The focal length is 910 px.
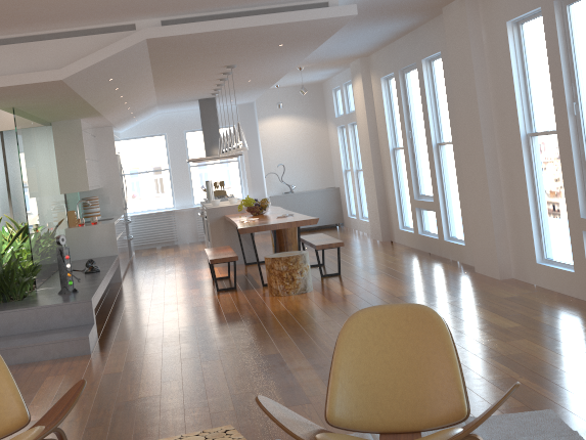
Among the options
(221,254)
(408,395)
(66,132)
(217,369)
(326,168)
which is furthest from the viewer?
(326,168)

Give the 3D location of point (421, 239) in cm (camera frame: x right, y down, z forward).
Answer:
(164, 25, 1173)

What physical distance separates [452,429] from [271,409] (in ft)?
2.10

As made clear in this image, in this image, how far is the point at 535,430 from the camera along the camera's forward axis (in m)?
4.33

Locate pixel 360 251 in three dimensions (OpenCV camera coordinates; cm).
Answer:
(92, 42, 1254)

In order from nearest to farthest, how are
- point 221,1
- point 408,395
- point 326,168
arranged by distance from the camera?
point 408,395
point 221,1
point 326,168

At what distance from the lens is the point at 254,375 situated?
238 inches

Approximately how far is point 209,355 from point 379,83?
6842mm

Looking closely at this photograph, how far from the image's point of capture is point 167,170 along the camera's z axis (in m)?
17.4

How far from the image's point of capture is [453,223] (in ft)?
34.7

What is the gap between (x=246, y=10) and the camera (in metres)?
7.66

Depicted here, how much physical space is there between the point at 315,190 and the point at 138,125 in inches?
143

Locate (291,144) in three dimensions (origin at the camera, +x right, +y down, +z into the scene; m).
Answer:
(-0.02, -1.42, 17.08)

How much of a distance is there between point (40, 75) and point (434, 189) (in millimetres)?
5232

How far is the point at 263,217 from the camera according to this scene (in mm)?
11135

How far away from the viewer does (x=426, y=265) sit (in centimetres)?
1033

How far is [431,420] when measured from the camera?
3568mm

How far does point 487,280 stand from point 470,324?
2003mm

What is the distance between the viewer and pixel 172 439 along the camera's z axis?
3.03 meters

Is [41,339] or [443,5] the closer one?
[41,339]

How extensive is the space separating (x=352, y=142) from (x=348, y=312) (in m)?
7.71

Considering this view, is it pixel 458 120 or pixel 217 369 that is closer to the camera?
pixel 217 369

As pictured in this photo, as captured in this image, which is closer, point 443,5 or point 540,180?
point 540,180
